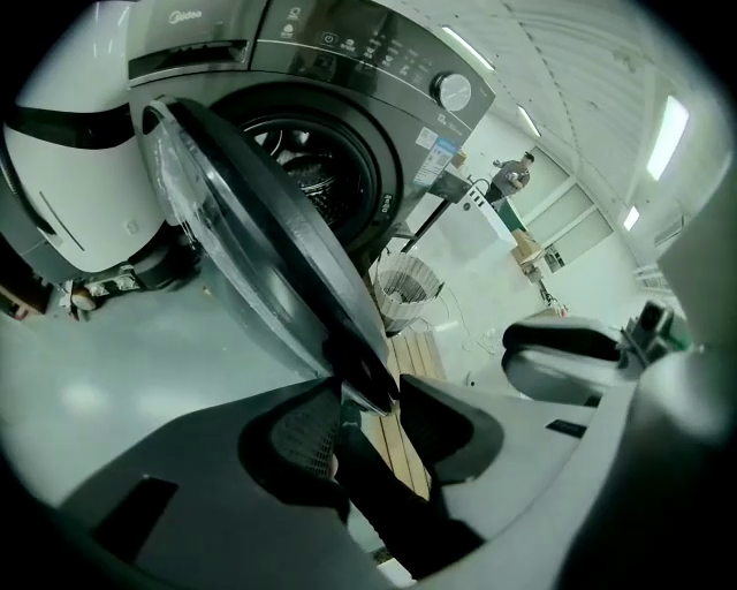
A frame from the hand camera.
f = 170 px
Q: Along the optical axis, what's the offset from pixel (375, 165) to pixel (449, 375)? Use cm. Answer in JSON.
A: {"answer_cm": 97}
Q: In three-dimensional space, how far apart are pixel (479, 317) and pixel (350, 241)? Use cm. Answer in JSON.
A: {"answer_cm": 188}
Q: depth of pixel (504, 363)
Use cm. Answer in JSON.
A: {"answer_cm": 9}
Q: Depth of pixel (454, 347) from the viewer? Use cm. Answer in JSON.
A: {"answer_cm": 142}
Q: Can you tell how far pixel (479, 317) is from the camera? Use cm. Answer in JSON.
A: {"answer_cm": 178}
Q: When you look at this photo, can you tell me which of the two, pixel (350, 241) or pixel (513, 290), is positioned farther away from the camera that took it? Answer in JSON.
A: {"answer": "pixel (513, 290)"}
